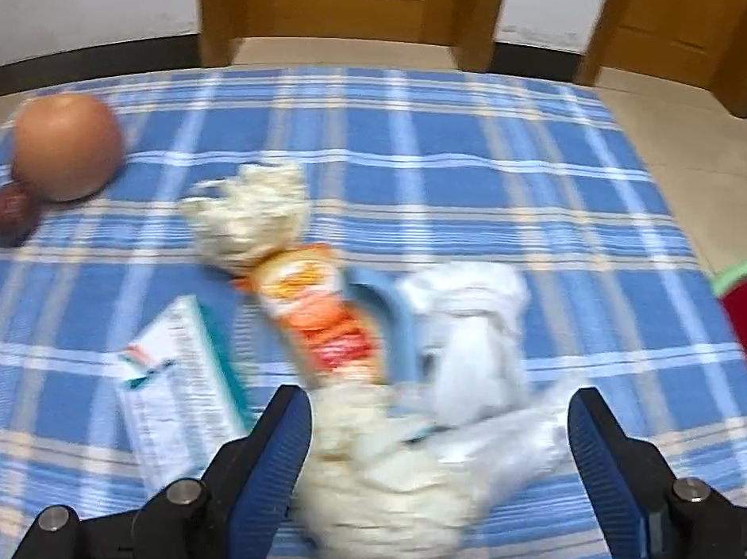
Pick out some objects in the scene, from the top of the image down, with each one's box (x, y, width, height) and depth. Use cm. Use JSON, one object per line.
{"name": "crumpled white cloth", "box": [179, 163, 131, 112], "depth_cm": 19.8}
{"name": "orange snack packet", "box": [237, 243, 146, 143], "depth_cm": 20.4}
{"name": "crumpled white cloth", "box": [399, 261, 130, 166], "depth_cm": 19.1}
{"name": "clear plastic bag", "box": [419, 380, 162, 135], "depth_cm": 16.1}

